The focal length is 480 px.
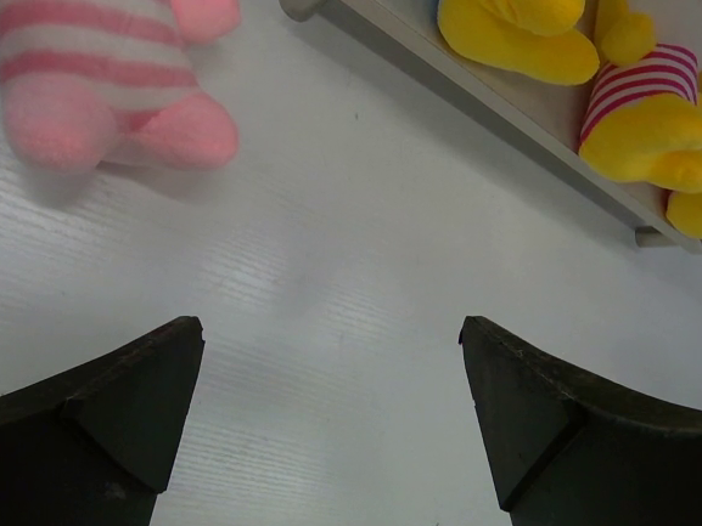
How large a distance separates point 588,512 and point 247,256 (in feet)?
0.794

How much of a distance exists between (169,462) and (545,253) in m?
0.403

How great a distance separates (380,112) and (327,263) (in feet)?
0.387

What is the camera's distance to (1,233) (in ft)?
0.734

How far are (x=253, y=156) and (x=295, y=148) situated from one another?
0.097ft

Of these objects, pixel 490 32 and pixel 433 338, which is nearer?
pixel 490 32

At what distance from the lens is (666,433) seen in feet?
0.187

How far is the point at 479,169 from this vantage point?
0.401m

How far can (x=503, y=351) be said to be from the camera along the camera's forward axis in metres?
0.113

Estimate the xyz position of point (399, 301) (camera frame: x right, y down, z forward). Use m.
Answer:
(0.036, 0.029, 0.352)

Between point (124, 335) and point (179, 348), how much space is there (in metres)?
0.141

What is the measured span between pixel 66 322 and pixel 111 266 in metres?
0.035

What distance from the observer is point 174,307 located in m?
0.266

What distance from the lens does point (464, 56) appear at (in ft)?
0.982

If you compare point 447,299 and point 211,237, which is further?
point 447,299

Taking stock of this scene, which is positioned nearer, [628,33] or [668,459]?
[668,459]

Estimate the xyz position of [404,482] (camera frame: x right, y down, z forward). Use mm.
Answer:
(40, 165, 351)

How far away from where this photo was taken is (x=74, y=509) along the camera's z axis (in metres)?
0.082

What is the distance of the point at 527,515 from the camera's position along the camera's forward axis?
0.098 metres

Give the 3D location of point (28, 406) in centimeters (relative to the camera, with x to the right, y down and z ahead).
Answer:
(-5.5, 2.4, 7.9)

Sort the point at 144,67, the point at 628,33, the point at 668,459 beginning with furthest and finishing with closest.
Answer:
the point at 628,33 > the point at 144,67 > the point at 668,459

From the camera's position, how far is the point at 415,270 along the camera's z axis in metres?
0.361

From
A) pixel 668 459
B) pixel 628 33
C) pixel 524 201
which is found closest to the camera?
pixel 668 459
